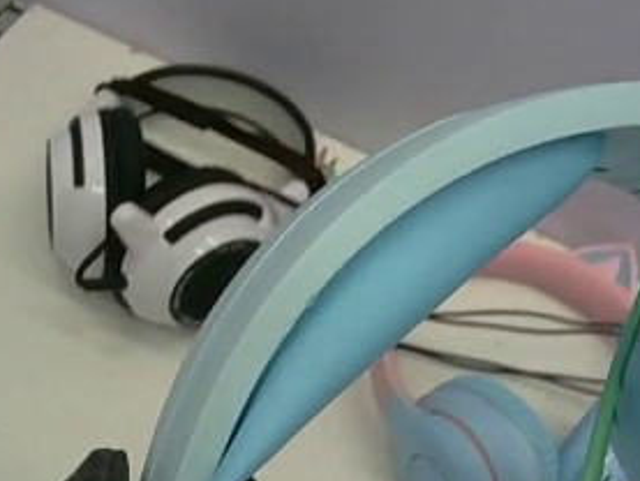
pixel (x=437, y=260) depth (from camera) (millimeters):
136
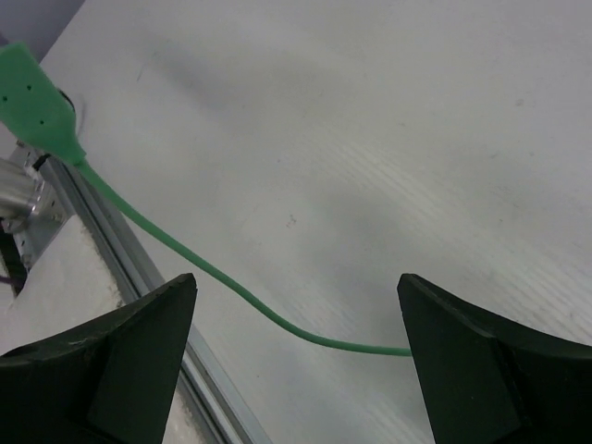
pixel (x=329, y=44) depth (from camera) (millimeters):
306
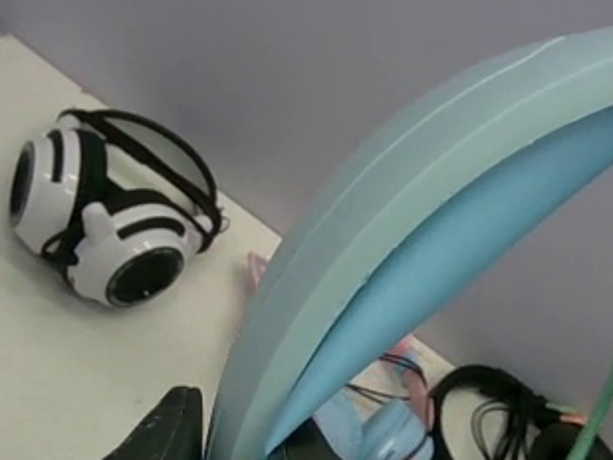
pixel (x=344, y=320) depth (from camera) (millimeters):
112
